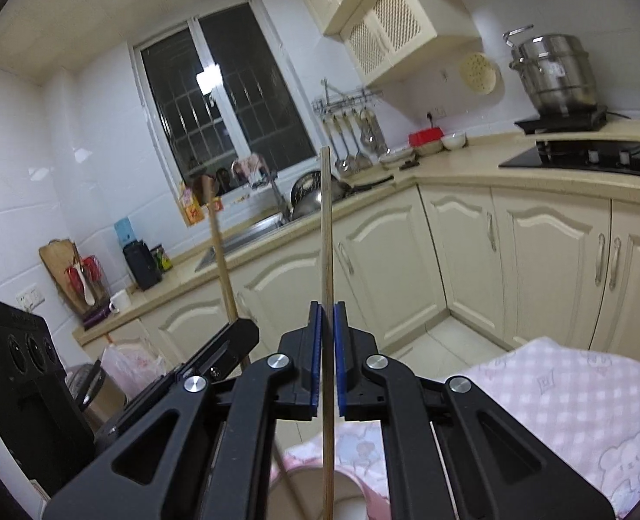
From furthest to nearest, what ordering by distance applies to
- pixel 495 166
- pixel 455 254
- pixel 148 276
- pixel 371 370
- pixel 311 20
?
pixel 311 20
pixel 148 276
pixel 455 254
pixel 495 166
pixel 371 370

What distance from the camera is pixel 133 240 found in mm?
1230

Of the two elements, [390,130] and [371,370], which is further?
[390,130]

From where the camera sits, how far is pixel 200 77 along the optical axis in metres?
1.248

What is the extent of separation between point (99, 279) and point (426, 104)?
215.3cm

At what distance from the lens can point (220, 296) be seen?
0.962 m

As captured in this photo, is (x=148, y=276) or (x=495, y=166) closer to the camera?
(x=495, y=166)

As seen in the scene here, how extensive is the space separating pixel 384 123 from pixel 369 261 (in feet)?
3.258

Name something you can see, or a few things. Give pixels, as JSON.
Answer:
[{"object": "pale cup", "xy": [348, 508]}, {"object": "pink checked cloth", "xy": [564, 399]}]

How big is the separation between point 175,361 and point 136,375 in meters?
0.201

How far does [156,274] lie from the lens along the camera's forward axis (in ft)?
3.743

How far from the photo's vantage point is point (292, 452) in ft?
0.857

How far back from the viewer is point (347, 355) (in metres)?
0.086

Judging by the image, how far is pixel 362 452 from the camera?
9.20 inches

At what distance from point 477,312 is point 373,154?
1.083 m

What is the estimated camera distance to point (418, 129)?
157.1 centimetres

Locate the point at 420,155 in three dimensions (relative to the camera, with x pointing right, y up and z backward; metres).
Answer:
(0.593, 0.615, -1.424)

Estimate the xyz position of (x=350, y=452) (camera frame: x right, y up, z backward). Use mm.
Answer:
(32, -213, -239)
